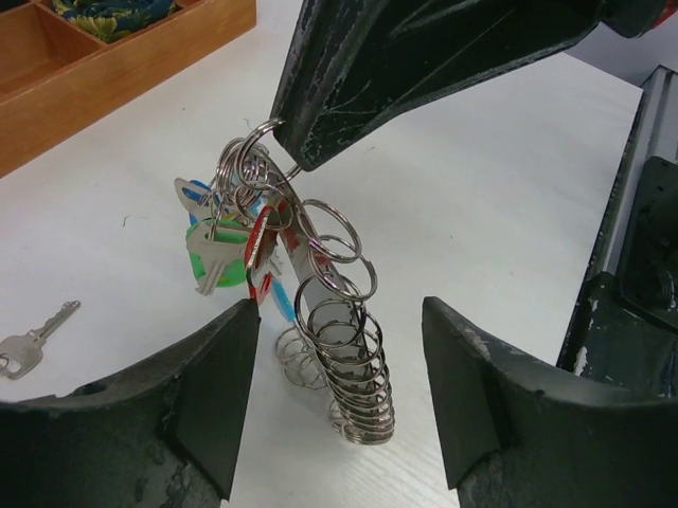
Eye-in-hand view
Which of the surface at [284, 279] and the surface at [357, 419] is at the greater distance from the camera?
The surface at [284, 279]
Which of the surface at [233, 52] and the surface at [126, 243] is at the greater distance from the camera?
The surface at [233, 52]
Which of the surface at [296, 488] and the surface at [417, 318] is at the greater distance from the camera?
The surface at [417, 318]
